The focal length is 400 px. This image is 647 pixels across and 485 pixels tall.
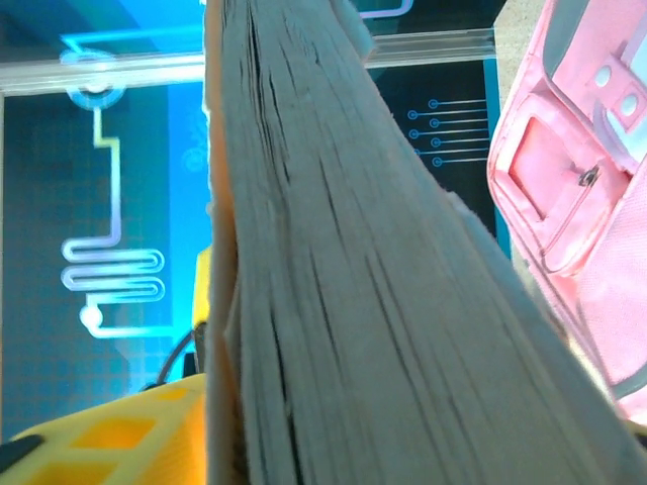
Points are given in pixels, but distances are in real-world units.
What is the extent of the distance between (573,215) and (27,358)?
3.024 feet

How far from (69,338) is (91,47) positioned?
55.8cm

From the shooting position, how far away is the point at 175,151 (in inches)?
29.73

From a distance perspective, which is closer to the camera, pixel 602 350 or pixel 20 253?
pixel 602 350

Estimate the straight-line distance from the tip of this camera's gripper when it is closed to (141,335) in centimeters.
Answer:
73.7

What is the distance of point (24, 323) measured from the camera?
759 mm

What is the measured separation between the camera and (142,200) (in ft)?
2.461

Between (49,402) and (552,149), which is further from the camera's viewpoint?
(49,402)

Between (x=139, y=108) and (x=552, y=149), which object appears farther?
(x=139, y=108)

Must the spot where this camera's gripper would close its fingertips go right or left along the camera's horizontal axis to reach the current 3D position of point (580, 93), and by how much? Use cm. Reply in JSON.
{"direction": "right", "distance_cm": 19.5}

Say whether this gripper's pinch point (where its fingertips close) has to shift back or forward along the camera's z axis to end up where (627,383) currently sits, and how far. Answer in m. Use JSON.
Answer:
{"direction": "forward", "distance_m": 0.168}

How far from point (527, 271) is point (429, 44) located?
1.435 feet

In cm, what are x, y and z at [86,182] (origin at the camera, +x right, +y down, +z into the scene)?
(-46.4, -12.5, 76.3)

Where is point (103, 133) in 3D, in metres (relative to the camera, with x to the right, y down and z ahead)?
(-0.432, -0.220, 0.766)

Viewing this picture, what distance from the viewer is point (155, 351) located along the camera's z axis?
727mm

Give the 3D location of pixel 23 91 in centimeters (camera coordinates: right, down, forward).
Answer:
(-60.1, -31.0, 78.2)

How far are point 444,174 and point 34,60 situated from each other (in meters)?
0.834

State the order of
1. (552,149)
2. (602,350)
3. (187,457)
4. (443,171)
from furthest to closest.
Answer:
(443,171) → (552,149) → (602,350) → (187,457)

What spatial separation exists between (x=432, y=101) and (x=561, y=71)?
43.5 centimetres

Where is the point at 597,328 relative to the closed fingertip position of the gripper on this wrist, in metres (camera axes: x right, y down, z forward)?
(0.202, 0.027, 0.199)

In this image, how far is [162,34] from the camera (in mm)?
704

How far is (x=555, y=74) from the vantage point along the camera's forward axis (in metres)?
0.330

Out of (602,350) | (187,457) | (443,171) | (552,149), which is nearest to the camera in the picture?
(187,457)

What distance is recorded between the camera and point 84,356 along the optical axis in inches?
29.25

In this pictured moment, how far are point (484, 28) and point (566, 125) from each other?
0.487 metres

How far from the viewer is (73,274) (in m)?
0.754

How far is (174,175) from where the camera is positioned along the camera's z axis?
75.1cm
